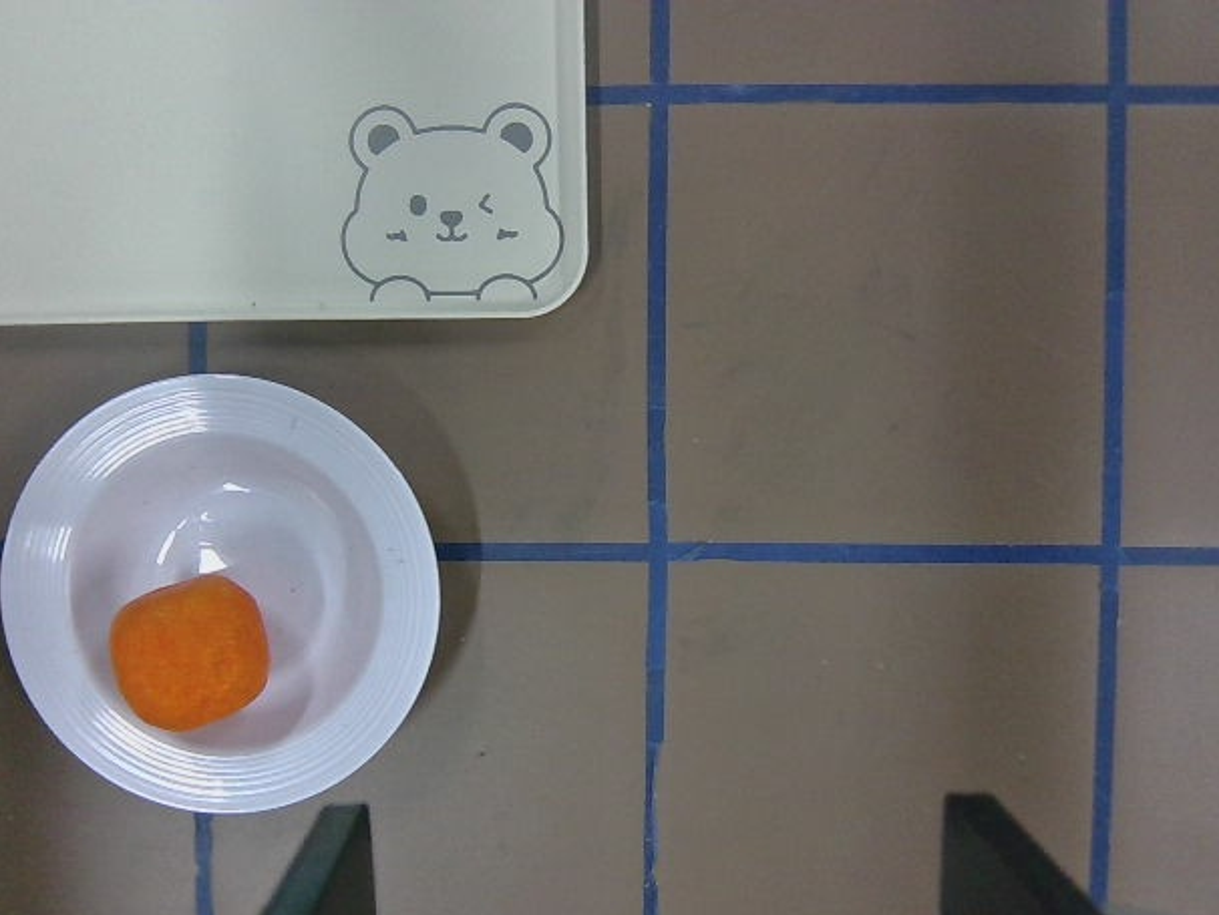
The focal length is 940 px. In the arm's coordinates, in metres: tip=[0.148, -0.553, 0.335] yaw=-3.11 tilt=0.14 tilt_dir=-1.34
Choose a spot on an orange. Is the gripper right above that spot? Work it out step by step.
Orange: at (186, 642)
Spot straight below the gripper: (625, 603)
Gap right in the image ≈ -0.207 m
Gap up in the image ≈ -0.006 m
Image right, in the arm's axes = (cos(yaw), sin(yaw)) = (cos(-3.11), sin(-3.11)) = (-1.000, -0.032)
Image up, in the arm's axes = (-sin(yaw), cos(yaw)) = (0.032, -1.000)
Move = gap right · image right + gap up · image up = -0.207 · (-1.000, -0.032) + (-0.006) · (0.032, -1.000) = (0.207, 0.013) m
Goal = tip + move = (0.148, -0.553) + (0.207, 0.013) = (0.355, -0.540) m
Length of the move = √(0.207² + 0.013²) = 0.207 m
Lined up (within 0.02 m)? 0.207 ≥ 0.02, so no
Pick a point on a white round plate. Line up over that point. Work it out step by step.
White round plate: at (236, 477)
Spot straight below the gripper: (625, 603)
Gap right in the image ≈ -0.202 m
Gap up in the image ≈ 0.072 m
Image right, in the arm's axes = (cos(yaw), sin(yaw)) = (cos(-3.11), sin(-3.11)) = (-1.000, -0.032)
Image up, in the arm's axes = (-sin(yaw), cos(yaw)) = (0.032, -1.000)
Move = gap right · image right + gap up · image up = -0.202 · (-1.000, -0.032) + 0.072 · (0.032, -1.000) = (0.204, -0.066) m
Goal = tip + move = (0.148, -0.553) + (0.204, -0.066) = (0.352, -0.619) m
Length of the move = √(0.204² + (-0.066)²) = 0.214 m
Lined up already (within 0.02 m)? 0.214 ≥ 0.02, so no
